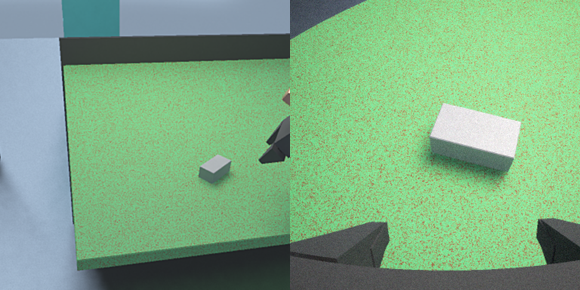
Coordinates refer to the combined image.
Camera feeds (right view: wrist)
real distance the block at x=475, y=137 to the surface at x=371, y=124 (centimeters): 12.6
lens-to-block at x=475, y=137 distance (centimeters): 24.5
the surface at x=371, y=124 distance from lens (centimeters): 30.0
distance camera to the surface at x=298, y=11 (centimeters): 210.2
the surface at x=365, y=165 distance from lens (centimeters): 27.5
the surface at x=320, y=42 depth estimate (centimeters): 38.8
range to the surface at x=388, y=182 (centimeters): 26.4
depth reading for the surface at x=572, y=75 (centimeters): 32.1
